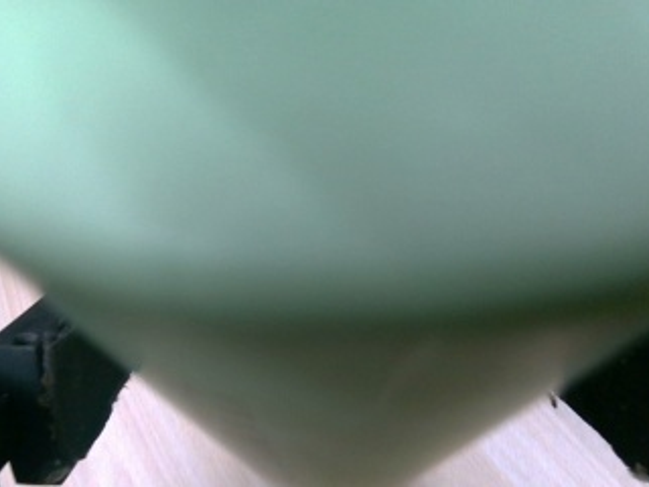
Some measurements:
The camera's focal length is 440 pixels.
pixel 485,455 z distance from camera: 17.8 cm
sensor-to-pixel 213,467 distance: 17.5 cm
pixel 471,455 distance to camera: 17.8 cm
